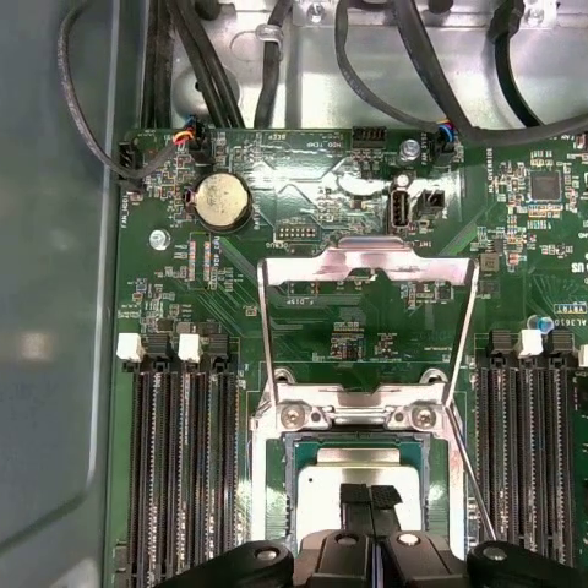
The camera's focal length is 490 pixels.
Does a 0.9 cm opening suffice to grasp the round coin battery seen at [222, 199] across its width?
no
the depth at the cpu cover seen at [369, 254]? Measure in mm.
131 mm
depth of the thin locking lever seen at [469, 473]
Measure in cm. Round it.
17 cm
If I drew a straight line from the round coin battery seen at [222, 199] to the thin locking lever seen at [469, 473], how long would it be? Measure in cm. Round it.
13 cm
